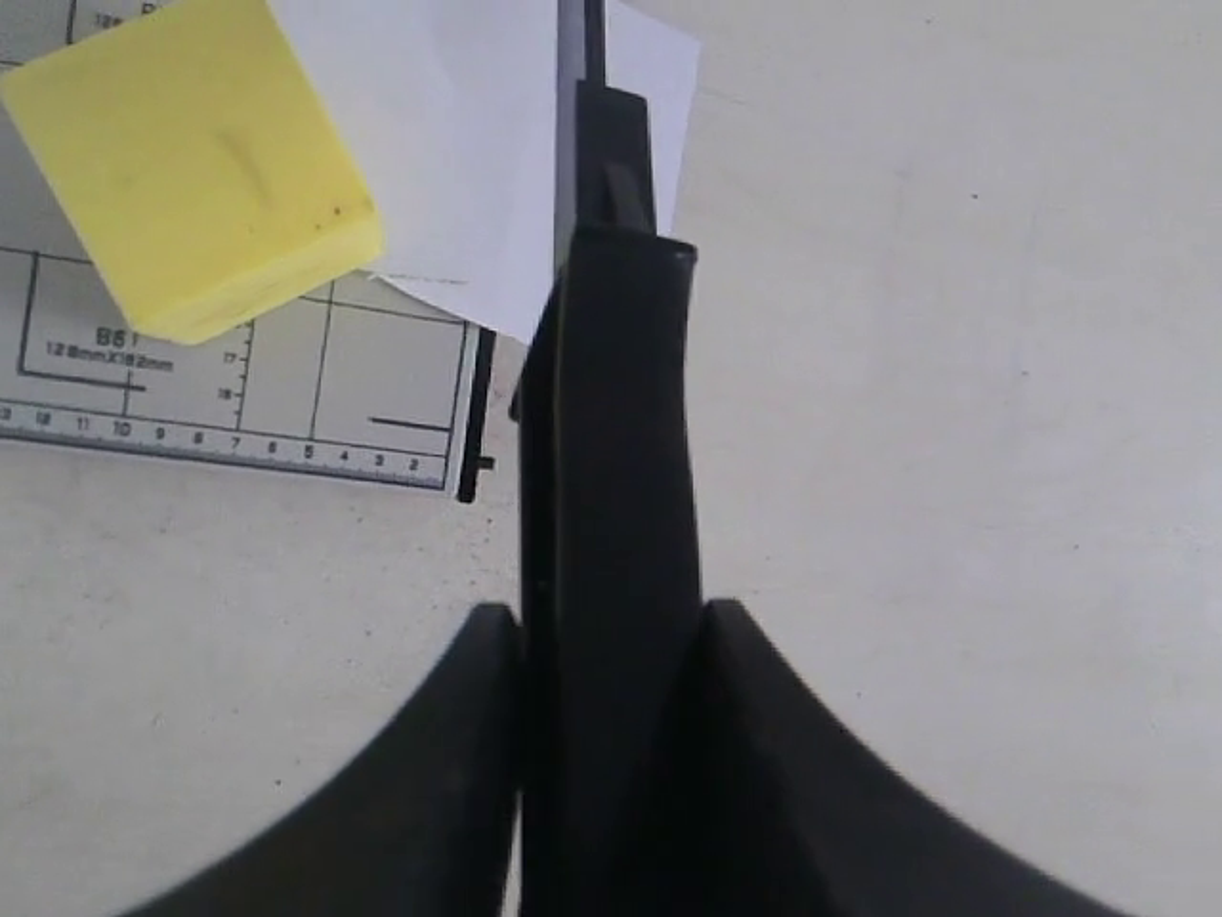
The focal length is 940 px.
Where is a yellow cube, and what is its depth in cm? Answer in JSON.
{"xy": [180, 134], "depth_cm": 21.2}
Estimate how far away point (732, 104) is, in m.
0.34
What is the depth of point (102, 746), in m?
0.30
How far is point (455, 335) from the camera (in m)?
0.28
